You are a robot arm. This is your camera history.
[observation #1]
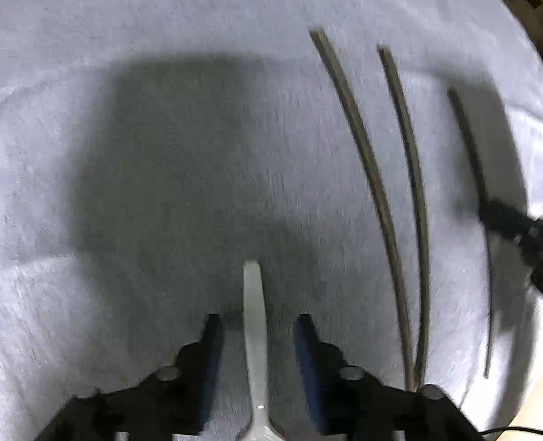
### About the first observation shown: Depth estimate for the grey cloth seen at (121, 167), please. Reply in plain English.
The distance from the camera to the grey cloth seen at (121, 167) is 0.102 m.

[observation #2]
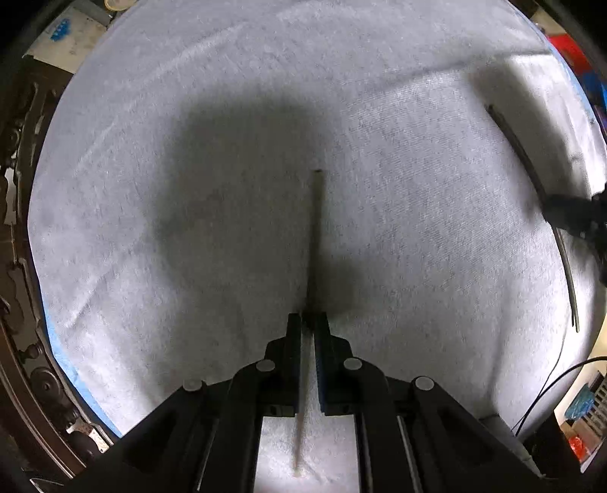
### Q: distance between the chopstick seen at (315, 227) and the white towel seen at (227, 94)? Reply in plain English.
The Euclidean distance from the chopstick seen at (315, 227) to the white towel seen at (227, 94) measures 0.089 m.

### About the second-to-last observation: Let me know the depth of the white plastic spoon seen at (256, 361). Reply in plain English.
Seen from the camera, the white plastic spoon seen at (256, 361) lies at a depth of 0.111 m.

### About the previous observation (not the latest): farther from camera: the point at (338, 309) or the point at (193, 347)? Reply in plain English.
From the camera's viewpoint, the farther of the point at (338, 309) and the point at (193, 347) is the point at (338, 309).

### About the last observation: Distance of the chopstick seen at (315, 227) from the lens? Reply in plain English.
The image puts the chopstick seen at (315, 227) at a depth of 0.105 m.

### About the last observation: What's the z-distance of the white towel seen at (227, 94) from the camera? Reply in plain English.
The white towel seen at (227, 94) sits 0.098 m from the camera.

